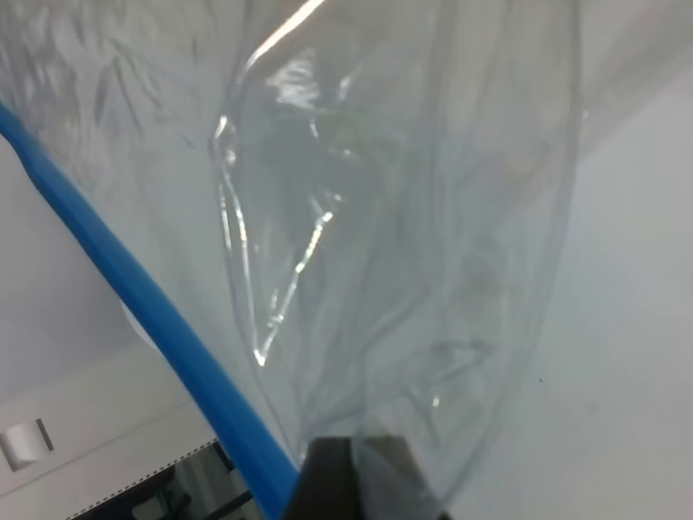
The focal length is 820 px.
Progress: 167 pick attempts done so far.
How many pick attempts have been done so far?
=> 167 pick attempts
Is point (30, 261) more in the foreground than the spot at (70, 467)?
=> yes
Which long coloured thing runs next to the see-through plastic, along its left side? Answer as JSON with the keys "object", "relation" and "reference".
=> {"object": "blue strip", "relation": "next to", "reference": "clear plastic"}
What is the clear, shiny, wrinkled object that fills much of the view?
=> a clear plastic bag
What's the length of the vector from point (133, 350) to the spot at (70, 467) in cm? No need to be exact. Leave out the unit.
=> 19
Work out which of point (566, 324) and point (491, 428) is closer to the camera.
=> point (566, 324)
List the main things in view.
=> plastic bag, blue strip, dark gripper tip, white surface
